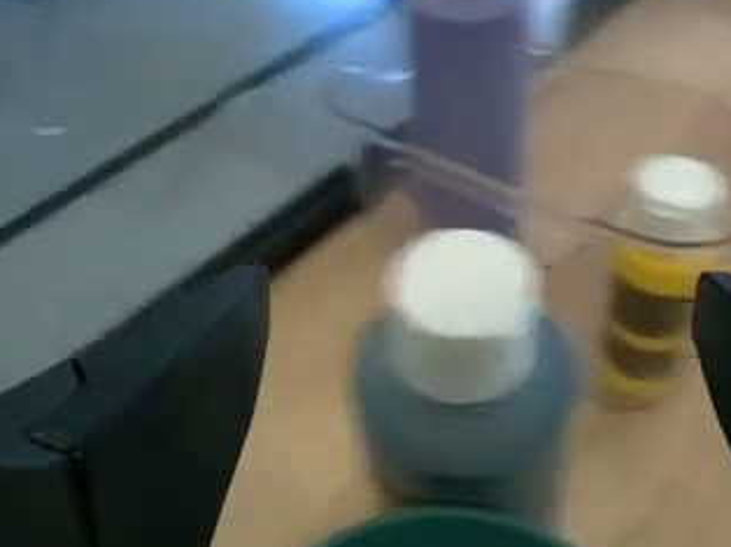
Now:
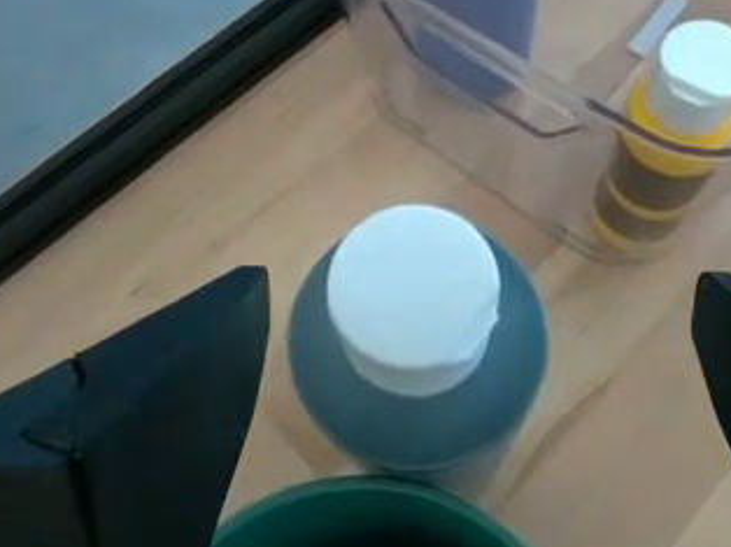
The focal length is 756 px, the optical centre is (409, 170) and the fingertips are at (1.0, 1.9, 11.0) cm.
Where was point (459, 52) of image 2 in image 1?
[468, 199]
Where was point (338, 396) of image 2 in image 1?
[397, 415]
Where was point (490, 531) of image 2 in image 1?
[553, 545]
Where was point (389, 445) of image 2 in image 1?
[445, 452]
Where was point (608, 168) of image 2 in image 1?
[608, 307]
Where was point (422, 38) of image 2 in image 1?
[435, 195]
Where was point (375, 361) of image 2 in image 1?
[437, 336]
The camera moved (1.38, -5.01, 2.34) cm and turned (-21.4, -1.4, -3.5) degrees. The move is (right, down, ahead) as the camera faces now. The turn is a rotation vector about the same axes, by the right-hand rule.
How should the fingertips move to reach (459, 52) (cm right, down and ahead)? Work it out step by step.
Match in image 1: (468, 199)
Lens distortion: small
Corrected for the turn = (468, 199) rotated by (21.4, 1.4, 3.5) degrees = (498, -89)
Parallax in y = -89 - 52 = -141 px
Pixels from centre = -89 - 170 = -259 px
Depth = (focal length × move down - pixels from centre × move ahead) / parallax = (756 × (-5.01) - (-259) × 2.34) / (-141) = (-3787.56 - (-606.06)) / (-141) = -3181.5 / (-141) = 22.6 cm
Right of the camera = (x - centre x) × depth / focal length = (459 - 409) × 22.6 / 756 = 1.5 cm
Down from the camera = (y - centre y) × depth / focal length = (52 - 170) × 22.6 / 756 = -3.5 cm
Offset = (right, down, depth) - fingertips = (1.5, -3.5, 22.6) - (1.0, 1.9, 11.0) = (0.5, -5.4, 11.6) cm
Is that point where the fingertips would close? no
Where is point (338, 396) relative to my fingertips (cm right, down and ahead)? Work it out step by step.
Match in image 1: (397, 415)
Lens distortion: small
Corrected for the turn = (397, 415) rotated by (21.4, 1.4, 3.5) degrees = (410, 124)
Parallax in y = 124 - 396 = -272 px
Pixels from centre = 124 - 170 = -46 px
Depth = (focal length × move down - pixels from centre × move ahead) / parallax = (756 × (-5.01) - (-46) × 2.34) / (-272) = (-3787.56 - (-107.64)) / (-272) = -3679.92 / (-272) = 13.5 cm
Right of the camera = (x - centre x) × depth / focal length = (338 - 409) × 13.5 / 756 = -1.3 cm
Down from the camera = (y - centre y) × depth / focal length = (396 - 170) × 13.5 / 756 = 4.0 cm
Offset = (right, down, depth) - fingertips = (-1.3, 4.0, 13.5) - (1.0, 1.9, 11.0) = (-2.3, 2.1, 2.5) cm
Is that point where the fingertips would close? no
